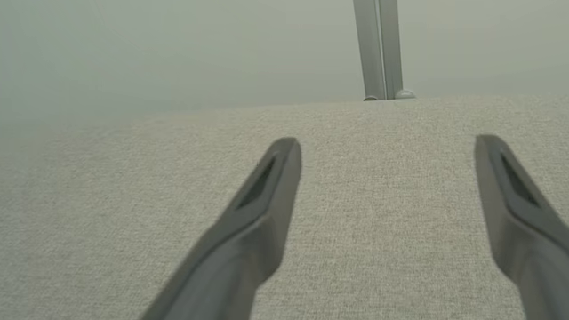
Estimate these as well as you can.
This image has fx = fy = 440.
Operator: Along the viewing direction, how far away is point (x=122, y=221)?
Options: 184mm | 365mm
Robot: 365mm
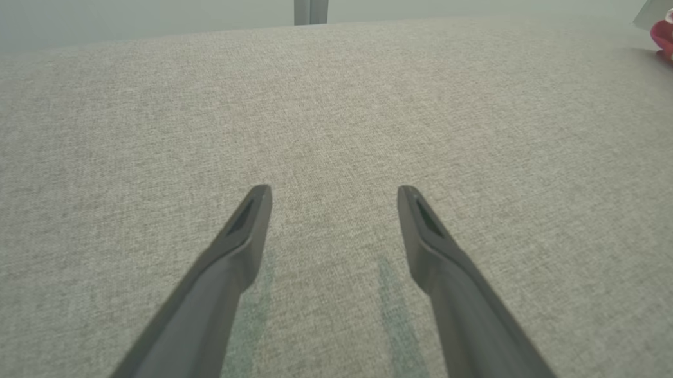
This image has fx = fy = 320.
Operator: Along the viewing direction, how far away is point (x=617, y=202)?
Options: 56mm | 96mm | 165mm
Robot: 165mm
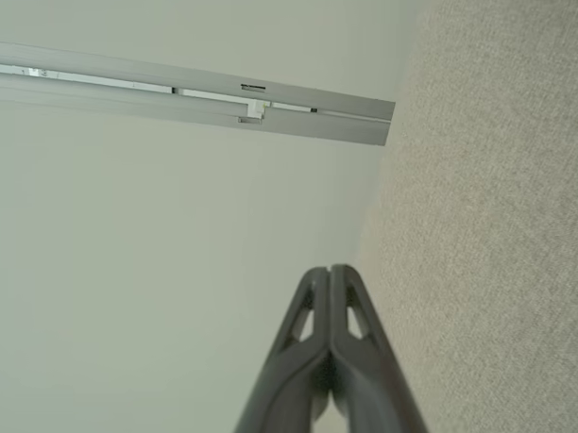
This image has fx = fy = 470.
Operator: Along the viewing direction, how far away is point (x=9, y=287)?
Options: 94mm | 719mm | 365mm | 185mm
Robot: 719mm
